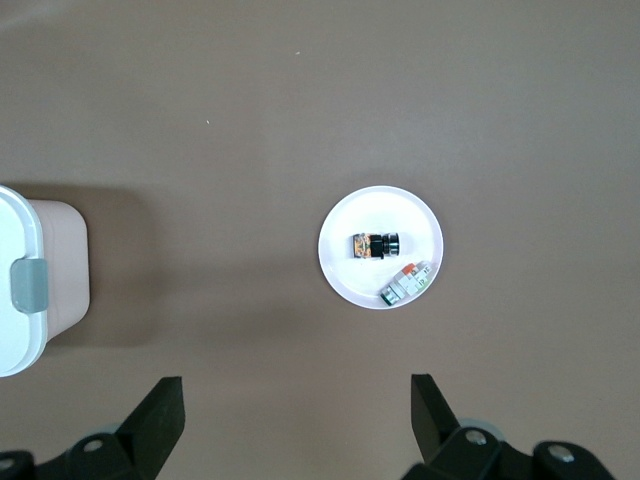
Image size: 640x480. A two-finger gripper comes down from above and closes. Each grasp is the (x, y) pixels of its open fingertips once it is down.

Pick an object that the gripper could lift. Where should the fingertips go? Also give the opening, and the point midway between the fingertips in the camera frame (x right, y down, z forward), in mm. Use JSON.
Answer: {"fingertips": [[375, 263], [376, 227]], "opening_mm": 54, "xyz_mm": [81, 6, 585]}

